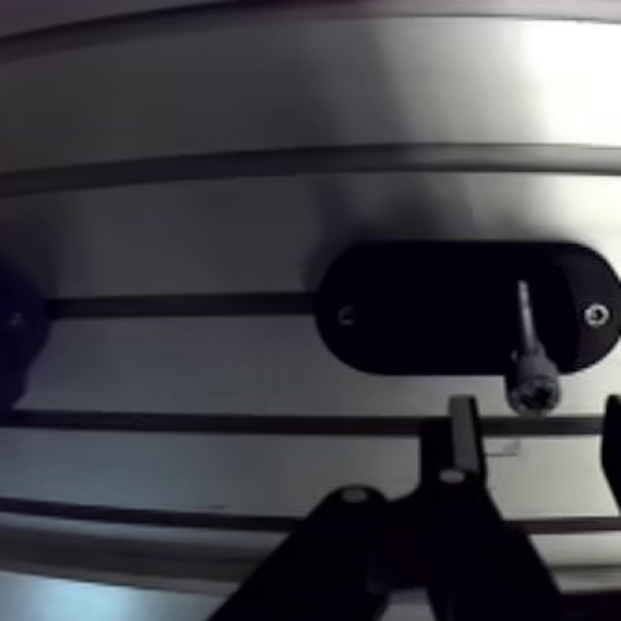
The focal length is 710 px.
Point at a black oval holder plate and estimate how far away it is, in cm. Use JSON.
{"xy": [414, 300], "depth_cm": 22.9}
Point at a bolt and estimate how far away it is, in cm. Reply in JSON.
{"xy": [596, 315], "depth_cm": 23.1}
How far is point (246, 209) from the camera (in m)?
0.227
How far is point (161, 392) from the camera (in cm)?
26.1
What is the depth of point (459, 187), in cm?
22.2
